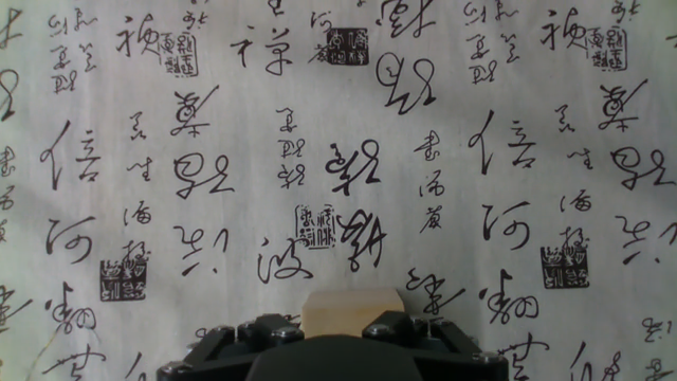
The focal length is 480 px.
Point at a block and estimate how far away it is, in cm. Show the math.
Pixel: (340, 311)
Edge pixels: (302, 316), (403, 310)
Size in pixels = √((403 - 302)² + (316 - 310)²) = 101 px
True size ≈ 5.9 cm
Distance = focal length · true size / size in pixels = 480 · 5.9 / 101 = 28.0 cm
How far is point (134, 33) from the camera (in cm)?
35.1
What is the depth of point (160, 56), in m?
0.349
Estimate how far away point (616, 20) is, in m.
0.344
